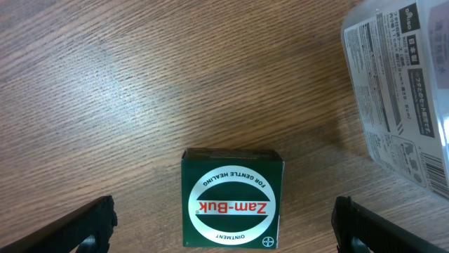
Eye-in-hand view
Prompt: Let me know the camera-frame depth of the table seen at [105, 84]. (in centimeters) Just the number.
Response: 15.6

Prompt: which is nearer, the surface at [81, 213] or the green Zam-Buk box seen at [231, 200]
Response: surface at [81, 213]

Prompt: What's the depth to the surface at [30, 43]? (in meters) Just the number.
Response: 0.152

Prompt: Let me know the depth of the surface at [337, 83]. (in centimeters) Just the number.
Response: 15.4

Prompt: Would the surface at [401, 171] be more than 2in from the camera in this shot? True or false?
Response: true

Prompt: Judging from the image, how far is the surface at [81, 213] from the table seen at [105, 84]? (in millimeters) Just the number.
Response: 106

